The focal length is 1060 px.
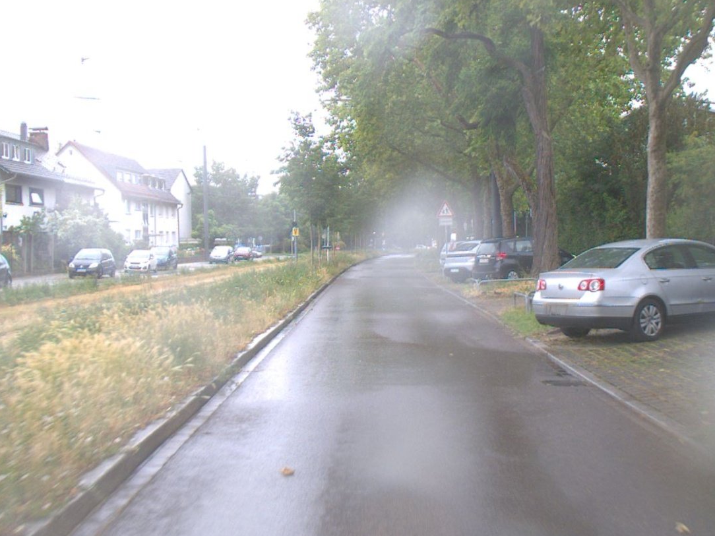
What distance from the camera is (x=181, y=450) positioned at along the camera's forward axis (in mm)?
8047

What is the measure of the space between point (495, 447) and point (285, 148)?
134ft

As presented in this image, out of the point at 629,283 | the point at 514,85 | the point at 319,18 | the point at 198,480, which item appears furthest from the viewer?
the point at 319,18

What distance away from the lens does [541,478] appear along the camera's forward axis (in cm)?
727

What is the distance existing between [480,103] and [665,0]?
46.4 feet

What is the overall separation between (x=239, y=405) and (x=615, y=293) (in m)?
7.36

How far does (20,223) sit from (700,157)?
54.0 m

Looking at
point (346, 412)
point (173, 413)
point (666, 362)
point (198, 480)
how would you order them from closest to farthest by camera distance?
point (198, 480) → point (173, 413) → point (346, 412) → point (666, 362)

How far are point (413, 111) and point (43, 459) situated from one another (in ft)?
145

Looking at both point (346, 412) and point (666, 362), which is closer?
point (346, 412)

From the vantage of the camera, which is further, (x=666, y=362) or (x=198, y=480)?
(x=666, y=362)

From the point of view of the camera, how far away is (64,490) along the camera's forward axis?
20.1 feet

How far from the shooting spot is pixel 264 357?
14.9 metres

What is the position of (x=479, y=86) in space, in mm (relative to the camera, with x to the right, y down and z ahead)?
(4095, -5855, 35680)

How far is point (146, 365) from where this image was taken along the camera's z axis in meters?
9.74

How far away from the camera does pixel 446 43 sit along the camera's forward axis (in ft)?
110

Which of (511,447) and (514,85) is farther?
(514,85)

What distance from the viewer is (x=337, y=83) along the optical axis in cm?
4389

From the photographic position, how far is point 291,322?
69.6 feet

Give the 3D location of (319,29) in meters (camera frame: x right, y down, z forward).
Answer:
(-1.70, -10.32, 48.14)

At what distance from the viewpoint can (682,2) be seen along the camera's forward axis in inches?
782

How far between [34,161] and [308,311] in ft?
191

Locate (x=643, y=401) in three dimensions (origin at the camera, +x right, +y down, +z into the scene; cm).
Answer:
(284, 127, 1051)
